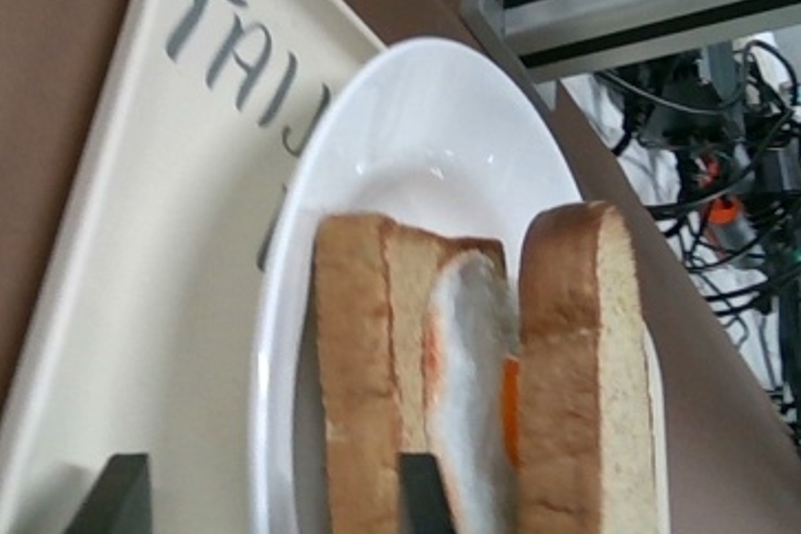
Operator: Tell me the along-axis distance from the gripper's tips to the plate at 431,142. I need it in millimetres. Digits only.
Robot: 93
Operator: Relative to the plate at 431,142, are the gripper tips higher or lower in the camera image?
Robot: lower
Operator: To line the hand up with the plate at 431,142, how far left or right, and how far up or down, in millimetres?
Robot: right 41, then up 64
